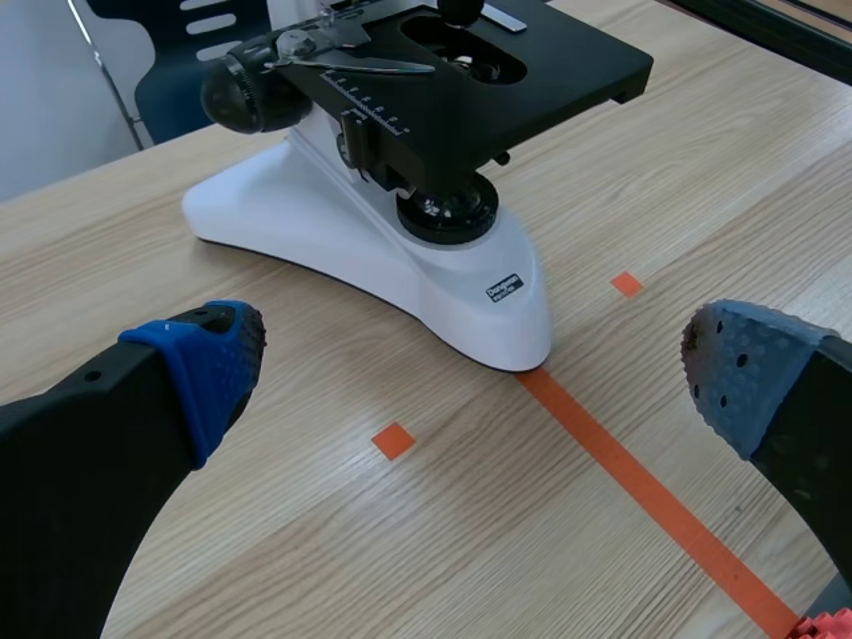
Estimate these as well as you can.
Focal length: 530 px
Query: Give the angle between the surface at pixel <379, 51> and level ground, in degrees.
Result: 4
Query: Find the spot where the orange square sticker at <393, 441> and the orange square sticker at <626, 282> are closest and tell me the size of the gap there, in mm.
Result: 198
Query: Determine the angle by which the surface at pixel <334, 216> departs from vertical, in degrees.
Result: 61
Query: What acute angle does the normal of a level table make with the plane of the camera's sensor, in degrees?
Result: 53
